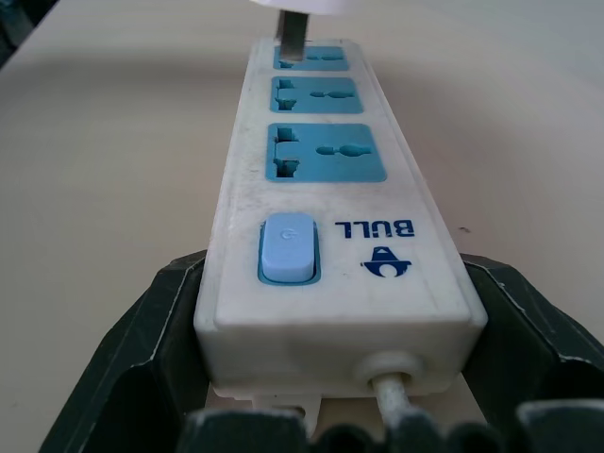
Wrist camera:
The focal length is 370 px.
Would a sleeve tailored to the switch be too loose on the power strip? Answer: no
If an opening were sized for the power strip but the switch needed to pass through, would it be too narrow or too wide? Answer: too wide
